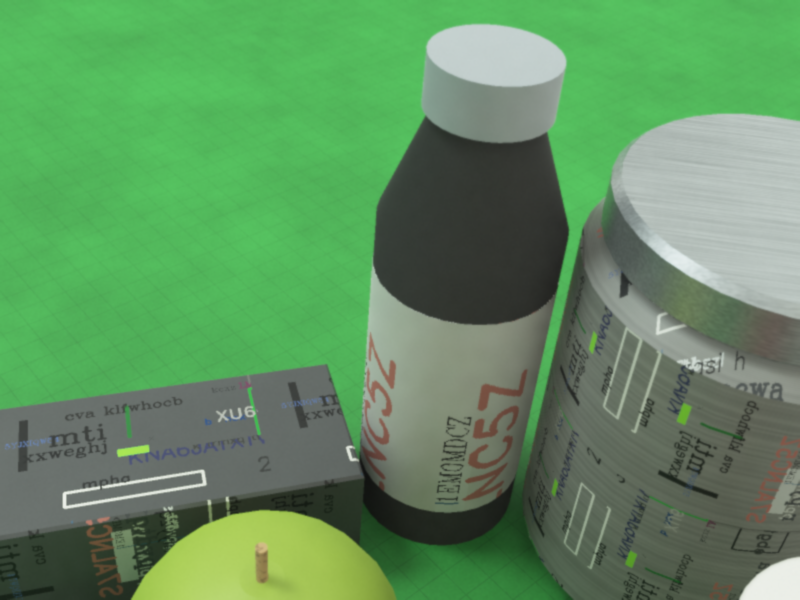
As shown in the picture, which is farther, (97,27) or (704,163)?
(97,27)

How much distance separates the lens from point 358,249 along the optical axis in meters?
0.387

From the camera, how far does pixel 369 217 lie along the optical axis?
0.405m

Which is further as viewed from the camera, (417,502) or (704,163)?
(417,502)

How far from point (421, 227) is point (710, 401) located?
72 mm

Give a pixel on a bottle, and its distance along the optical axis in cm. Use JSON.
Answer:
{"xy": [463, 287], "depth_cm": 22.0}

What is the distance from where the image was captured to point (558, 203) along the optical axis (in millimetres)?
226

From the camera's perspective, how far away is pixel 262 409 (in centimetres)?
26.8

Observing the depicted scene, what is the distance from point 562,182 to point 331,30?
0.181m

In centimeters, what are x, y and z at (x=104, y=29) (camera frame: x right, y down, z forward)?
(-15.8, -14.4, 52.3)

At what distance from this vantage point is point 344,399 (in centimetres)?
32.2

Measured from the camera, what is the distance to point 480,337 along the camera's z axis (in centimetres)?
23.0

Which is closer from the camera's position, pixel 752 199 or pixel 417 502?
pixel 752 199

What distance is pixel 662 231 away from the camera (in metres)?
0.203

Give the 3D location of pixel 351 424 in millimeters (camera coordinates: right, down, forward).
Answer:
(-16, 40, 314)

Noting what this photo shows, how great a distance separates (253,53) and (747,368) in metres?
0.377

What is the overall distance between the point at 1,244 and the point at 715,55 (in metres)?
0.394

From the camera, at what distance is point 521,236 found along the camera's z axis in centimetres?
21.8
